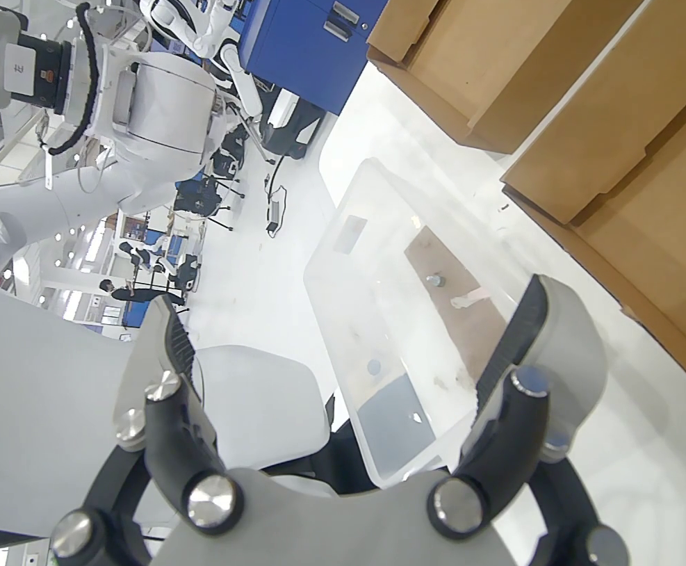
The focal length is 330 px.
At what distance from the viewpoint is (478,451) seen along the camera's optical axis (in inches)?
2.62

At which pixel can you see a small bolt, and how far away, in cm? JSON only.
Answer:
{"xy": [436, 280], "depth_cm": 39.6}

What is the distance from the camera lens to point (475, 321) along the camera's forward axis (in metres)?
0.345

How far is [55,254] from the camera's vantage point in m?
4.521

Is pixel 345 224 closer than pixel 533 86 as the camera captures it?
No

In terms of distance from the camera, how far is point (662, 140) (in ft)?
0.777

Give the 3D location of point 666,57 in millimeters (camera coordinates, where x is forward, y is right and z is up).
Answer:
(203, 211, 147)

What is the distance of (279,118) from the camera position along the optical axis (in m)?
2.155

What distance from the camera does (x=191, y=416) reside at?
0.248 ft

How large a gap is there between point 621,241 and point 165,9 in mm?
2384

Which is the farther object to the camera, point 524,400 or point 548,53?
point 548,53

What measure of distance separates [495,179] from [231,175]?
3989 millimetres

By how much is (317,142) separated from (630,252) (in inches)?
102.20

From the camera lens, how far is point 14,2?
11.469 feet

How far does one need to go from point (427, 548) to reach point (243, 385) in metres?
0.433

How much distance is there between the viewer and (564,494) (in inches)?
2.83

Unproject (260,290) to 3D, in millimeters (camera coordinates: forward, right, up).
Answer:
(2889, -697, -65)

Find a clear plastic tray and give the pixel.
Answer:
(376, 371)

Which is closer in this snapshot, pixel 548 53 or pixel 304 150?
pixel 548 53
